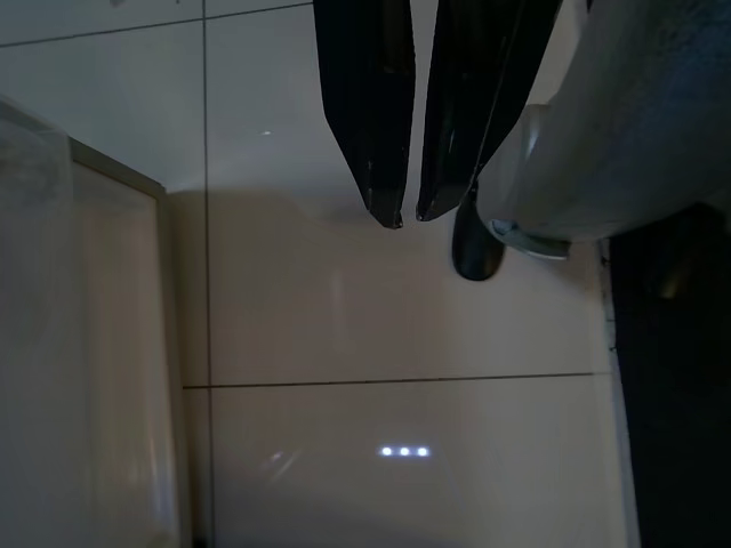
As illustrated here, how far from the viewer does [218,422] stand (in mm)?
623

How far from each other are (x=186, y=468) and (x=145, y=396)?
12.9 cm

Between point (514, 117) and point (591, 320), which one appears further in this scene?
point (591, 320)

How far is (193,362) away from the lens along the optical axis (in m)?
0.63

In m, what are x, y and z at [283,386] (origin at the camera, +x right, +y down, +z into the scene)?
(-0.113, 0.143, 0.621)

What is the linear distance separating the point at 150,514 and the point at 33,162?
427 mm

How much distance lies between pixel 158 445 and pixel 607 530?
57.7cm

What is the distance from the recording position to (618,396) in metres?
0.58

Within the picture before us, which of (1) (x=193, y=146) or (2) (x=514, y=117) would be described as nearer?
(2) (x=514, y=117)

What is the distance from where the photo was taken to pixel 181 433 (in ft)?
1.93

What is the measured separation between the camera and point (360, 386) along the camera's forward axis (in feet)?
2.02

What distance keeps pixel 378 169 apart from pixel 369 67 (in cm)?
1.9

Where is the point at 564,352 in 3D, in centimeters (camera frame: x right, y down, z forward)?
(26.2, 9.3, 59.5)

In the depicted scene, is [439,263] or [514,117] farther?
[439,263]

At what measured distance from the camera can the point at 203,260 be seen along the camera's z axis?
63.6cm

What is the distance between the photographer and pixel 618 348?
0.58 m

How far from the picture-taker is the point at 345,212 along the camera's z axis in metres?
0.63

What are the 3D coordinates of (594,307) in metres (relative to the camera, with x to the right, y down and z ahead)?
(0.301, 0.034, 0.593)

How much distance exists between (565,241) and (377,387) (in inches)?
15.42

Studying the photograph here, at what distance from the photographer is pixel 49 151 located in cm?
32.8

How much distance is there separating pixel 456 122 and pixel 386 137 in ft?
0.04
